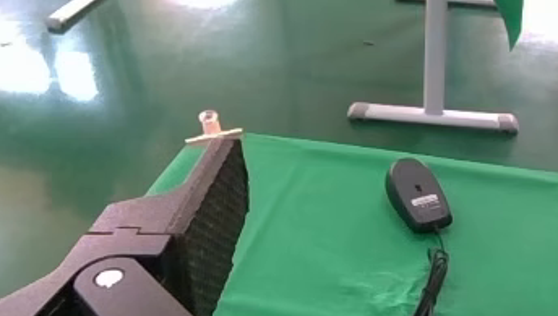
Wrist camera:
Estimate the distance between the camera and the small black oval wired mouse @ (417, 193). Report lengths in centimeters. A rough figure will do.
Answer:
Depth: 79 centimetres.
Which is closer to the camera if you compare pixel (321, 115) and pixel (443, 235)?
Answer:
Pixel (443, 235).
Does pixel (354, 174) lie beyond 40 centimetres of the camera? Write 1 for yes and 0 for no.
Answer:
1
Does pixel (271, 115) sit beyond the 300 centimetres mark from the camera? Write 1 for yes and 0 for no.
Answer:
0
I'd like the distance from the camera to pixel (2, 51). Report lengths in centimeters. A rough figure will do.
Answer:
Estimated at 266 centimetres.
